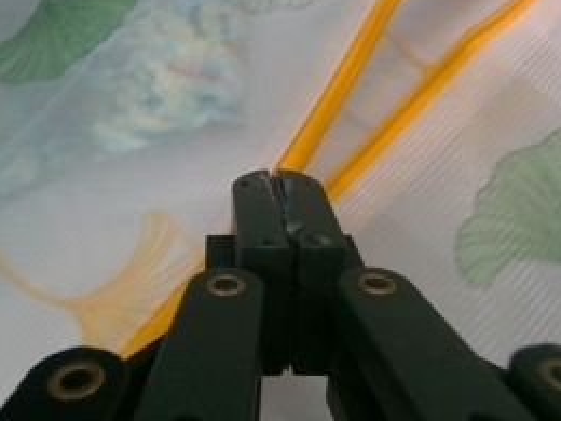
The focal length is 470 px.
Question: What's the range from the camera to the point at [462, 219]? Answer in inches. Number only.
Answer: 4.8

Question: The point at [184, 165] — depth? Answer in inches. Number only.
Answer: 5.2

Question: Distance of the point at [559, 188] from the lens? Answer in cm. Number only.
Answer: 12.3

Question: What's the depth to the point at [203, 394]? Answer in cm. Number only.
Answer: 5.1

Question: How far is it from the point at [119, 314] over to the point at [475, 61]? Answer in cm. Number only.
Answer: 12.2

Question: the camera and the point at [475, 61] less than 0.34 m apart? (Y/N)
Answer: Y

